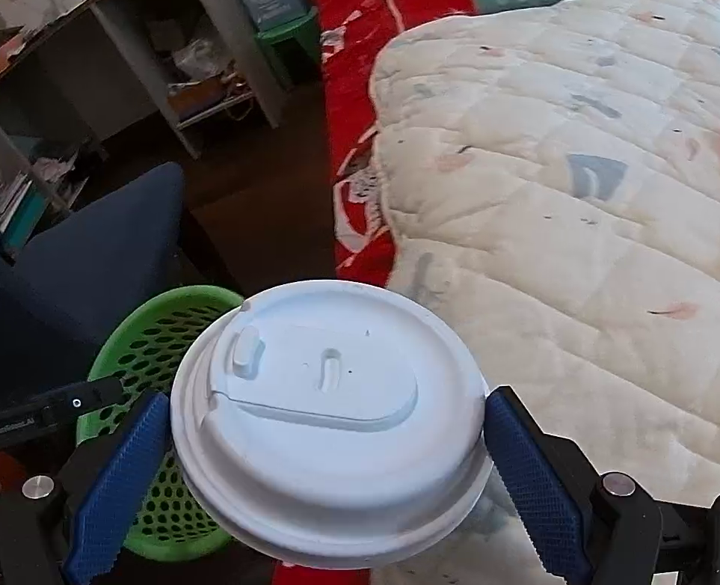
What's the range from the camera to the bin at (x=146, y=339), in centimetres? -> About 47.5 cm.
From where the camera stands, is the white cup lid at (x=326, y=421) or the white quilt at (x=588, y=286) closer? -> The white cup lid.
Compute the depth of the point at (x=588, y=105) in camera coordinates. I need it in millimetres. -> About 308 mm.
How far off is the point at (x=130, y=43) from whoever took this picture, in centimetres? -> About 130.2 cm.
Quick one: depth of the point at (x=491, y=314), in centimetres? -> About 22.8 cm.
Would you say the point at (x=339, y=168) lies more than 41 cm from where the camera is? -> Yes.
